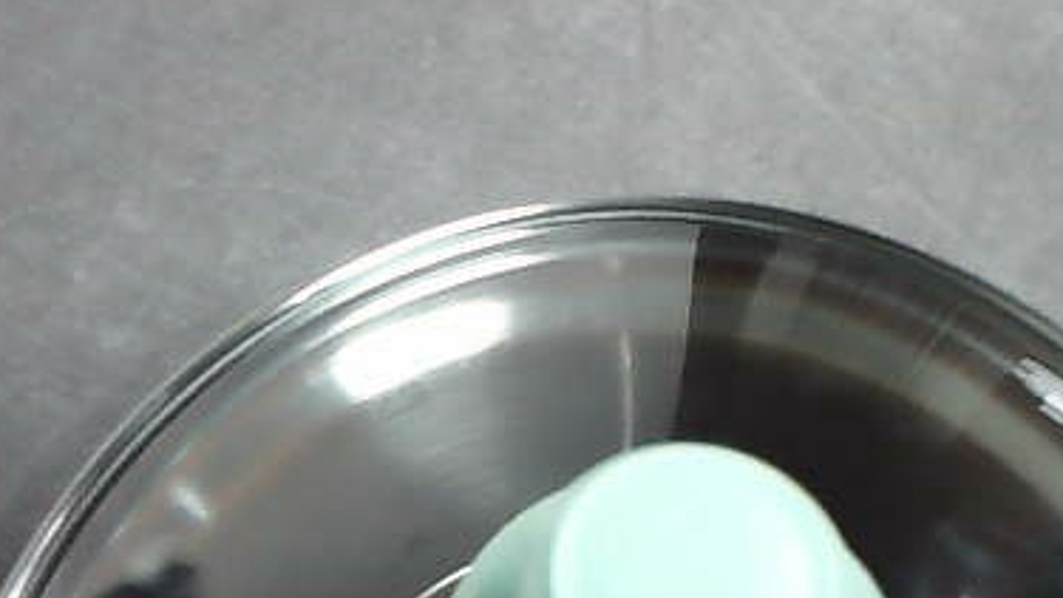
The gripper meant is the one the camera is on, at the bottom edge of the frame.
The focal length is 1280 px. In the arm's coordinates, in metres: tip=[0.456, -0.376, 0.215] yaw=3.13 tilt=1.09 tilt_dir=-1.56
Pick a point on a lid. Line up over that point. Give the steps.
Lid: pixel (347, 452)
Going straight down, the gripper lands at: (627, 593)
Gap right in the image ≈ -0.040 m
Gap up in the image ≈ 0.043 m
Image right, in the arm's axes = (cos(yaw), sin(yaw)) = (cos(3.13), sin(3.13)) = (-1.000, 0.012)
Image up, in the arm's axes = (-sin(yaw), cos(yaw)) = (-0.012, -1.000)
Move = gap right × image right + gap up × image up = -0.040 × (-1.000, 0.012) + 0.043 × (-0.012, -1.000) = (0.039, -0.043) m
Goal = tip + move = (0.456, -0.376) + (0.039, -0.043) = (0.495, -0.419) m
Distance to move = √(0.039² + (-0.043)²) = 0.058 m
Lined up before moving (within 0.02 m)? 0.058 ≥ 0.02, so no
